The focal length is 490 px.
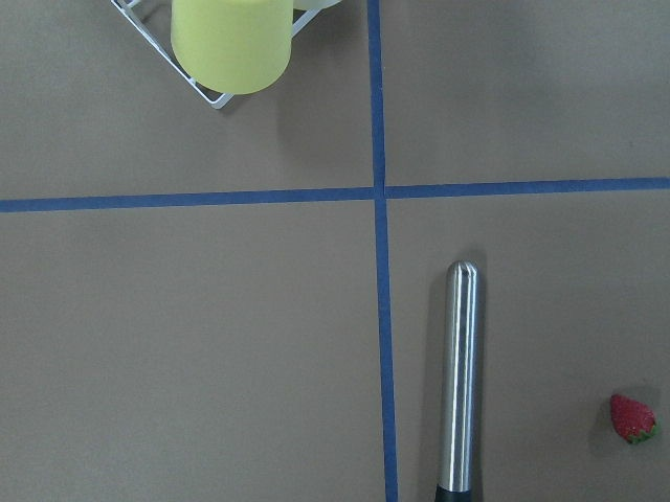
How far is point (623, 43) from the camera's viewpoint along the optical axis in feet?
1.293

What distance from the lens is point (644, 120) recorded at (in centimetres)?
39.3

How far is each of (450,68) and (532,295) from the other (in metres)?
0.195

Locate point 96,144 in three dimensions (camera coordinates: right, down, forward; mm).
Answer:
(-193, -88, 393)

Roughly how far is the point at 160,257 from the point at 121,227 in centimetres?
4.0

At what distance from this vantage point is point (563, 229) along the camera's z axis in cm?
39.2

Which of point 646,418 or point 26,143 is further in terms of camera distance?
point 26,143

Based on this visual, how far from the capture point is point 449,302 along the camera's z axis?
37.9cm

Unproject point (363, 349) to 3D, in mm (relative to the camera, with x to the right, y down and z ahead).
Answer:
(23, 77, 390)

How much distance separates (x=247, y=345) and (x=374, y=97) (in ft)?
0.736

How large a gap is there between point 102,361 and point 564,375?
37.1 centimetres

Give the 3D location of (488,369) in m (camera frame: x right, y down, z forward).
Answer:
(0.122, 0.093, 0.390)

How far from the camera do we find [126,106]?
39.3cm

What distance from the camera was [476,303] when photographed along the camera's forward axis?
1.233ft

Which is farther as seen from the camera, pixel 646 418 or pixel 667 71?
pixel 667 71

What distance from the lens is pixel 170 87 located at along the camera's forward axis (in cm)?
39.3

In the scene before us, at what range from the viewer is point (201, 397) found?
38.9 cm

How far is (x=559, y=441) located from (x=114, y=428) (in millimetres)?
356

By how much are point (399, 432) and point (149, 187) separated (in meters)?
0.281

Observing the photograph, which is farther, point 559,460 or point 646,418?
point 559,460

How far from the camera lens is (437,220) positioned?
39.2 cm
